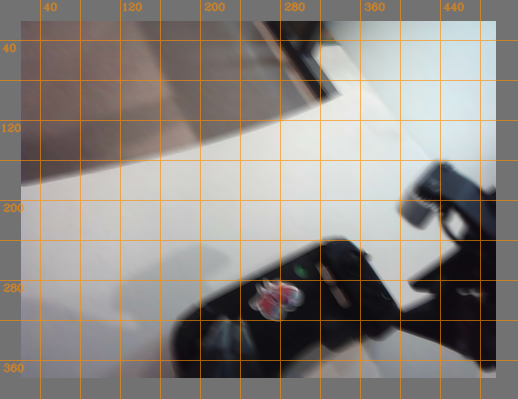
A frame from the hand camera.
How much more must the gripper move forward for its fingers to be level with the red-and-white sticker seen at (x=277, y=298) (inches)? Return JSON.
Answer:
{"answer_in": 6.5}
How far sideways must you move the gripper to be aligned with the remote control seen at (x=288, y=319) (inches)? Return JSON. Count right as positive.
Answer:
{"right_in": 1.2}
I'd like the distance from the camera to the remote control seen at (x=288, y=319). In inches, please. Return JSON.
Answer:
{"answer_in": 12.1}
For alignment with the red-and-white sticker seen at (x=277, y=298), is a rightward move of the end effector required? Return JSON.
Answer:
{"answer": true}
